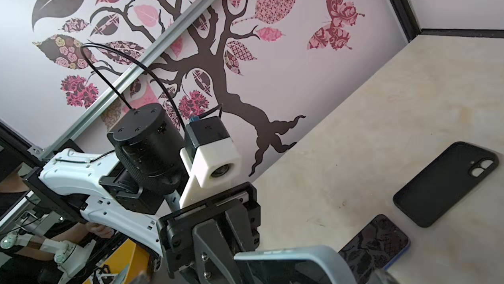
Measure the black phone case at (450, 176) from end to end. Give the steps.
Actual size ≈ 15.2 cm
Opposite edges: (406, 215), (482, 148)
Apparent size = √((482 − 406)² + (215 − 148)²) = 101 px
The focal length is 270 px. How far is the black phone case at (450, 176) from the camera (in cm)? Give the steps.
Distance from the camera = focal length × actual size ÷ apparent size = 270 × 15.2 ÷ 101 = 40.6 cm
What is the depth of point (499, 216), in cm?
35.3
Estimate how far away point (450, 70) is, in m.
0.594
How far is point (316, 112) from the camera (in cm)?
85.6
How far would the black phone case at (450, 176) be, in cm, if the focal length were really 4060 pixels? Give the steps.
Distance from the camera = focal length × actual size ÷ apparent size = 4060 × 15.2 ÷ 101 = 611.0 cm
